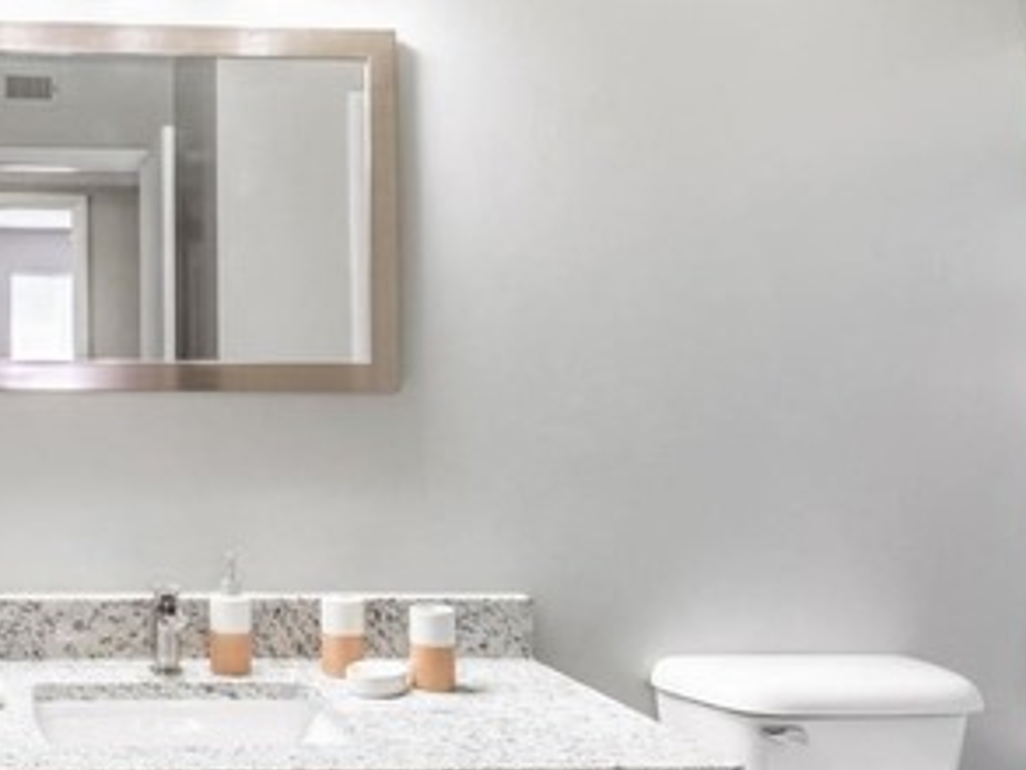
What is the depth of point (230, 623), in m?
1.780
